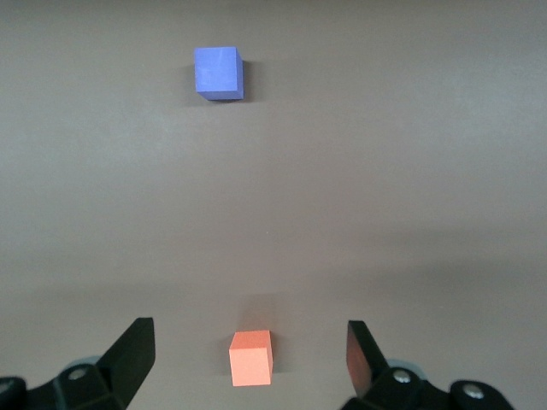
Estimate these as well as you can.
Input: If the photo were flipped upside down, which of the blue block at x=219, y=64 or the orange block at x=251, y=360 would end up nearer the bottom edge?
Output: the blue block
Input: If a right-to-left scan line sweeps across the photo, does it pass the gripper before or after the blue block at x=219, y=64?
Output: before
